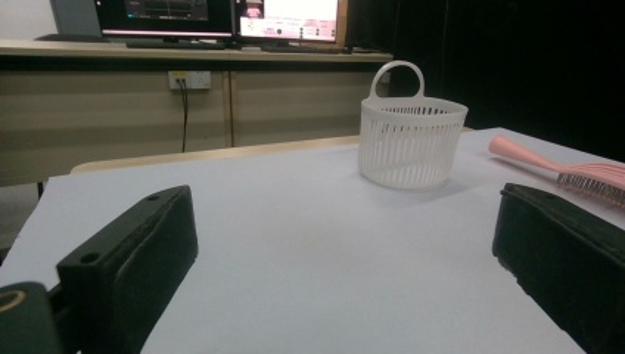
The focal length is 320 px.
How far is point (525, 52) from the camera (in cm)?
107.3
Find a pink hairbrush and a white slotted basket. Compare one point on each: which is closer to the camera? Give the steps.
Pink hairbrush: pixel (575, 173), depth: about 40.4 cm
White slotted basket: pixel (410, 145), depth: about 36.0 cm
Compare the depths: 36.0 < 40.4
Closer to the camera: white slotted basket
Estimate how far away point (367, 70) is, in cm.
167.6
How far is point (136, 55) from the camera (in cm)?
122.3
